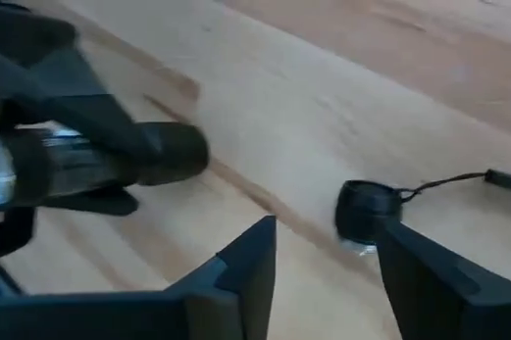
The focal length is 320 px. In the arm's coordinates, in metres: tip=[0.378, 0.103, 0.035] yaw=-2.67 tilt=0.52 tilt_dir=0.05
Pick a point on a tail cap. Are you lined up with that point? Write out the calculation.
Tail cap: pixel (364, 216)
Spot straight below the gripper: (367, 205)
Gap right in the picture ≈ 0.000 m
Gap up in the picture ≈ -0.005 m
Picture right, in the arm's axes = (cos(yaw), sin(yaw)) = (cos(-2.67), sin(-2.67)) = (-0.891, -0.454)
Picture up, in the arm's axes = (-sin(yaw), cos(yaw)) = (0.454, -0.891)
Move = gap right × picture right + gap up × picture up = 0.000 × (-0.891, -0.454) + (-0.005) × (0.454, -0.891) = (-0.002, 0.004) m
Target = tip + move = (0.378, 0.103) + (-0.002, 0.004) = (0.376, 0.107) m
Distance to move = √((-0.002)² + 0.004²) = 0.004 m
Lined up (within 0.02 m)? 0.004 < 0.02, so yes
